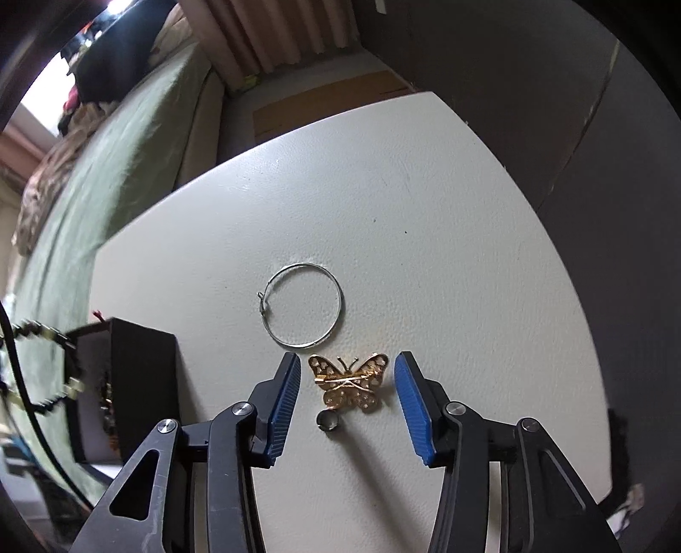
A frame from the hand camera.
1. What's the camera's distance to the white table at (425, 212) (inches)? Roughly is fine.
About 6in from the camera.
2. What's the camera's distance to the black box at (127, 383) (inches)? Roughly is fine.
About 4in from the camera.
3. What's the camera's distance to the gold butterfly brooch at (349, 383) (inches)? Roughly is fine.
About 5in from the camera.
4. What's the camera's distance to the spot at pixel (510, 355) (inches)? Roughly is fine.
About 5in from the camera.
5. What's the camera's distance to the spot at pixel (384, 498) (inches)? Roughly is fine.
About 4in from the camera.
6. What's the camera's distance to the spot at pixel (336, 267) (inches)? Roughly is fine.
About 6in from the camera.
